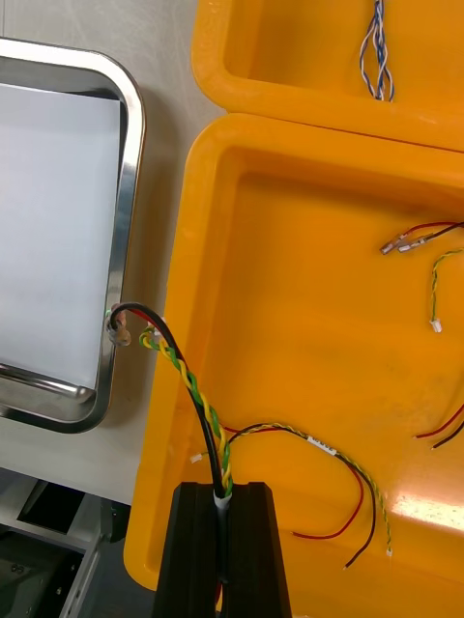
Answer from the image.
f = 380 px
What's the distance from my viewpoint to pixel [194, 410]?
roughly 29.2 centimetres

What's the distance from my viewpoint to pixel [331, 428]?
roughly 28.0 centimetres

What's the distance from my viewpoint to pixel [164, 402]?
roughly 22.5 centimetres

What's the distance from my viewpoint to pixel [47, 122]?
roughly 26.0 centimetres

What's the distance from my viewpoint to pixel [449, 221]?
roughly 23.8 centimetres

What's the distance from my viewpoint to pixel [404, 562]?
roughly 29.6 centimetres

